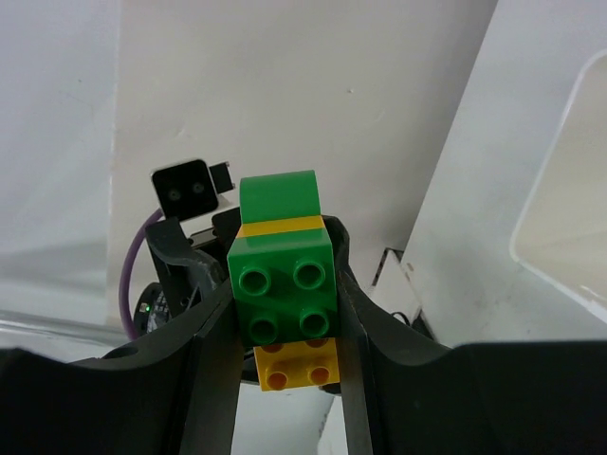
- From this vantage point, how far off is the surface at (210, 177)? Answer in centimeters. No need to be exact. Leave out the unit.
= 29
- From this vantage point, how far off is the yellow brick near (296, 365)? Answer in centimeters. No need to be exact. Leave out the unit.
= 14
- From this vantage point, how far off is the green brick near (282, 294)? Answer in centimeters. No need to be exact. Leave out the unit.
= 12
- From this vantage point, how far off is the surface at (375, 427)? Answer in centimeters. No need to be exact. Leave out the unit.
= 6
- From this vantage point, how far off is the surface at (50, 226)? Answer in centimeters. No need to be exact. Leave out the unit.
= 75
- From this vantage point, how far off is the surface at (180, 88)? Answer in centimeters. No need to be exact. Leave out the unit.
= 62
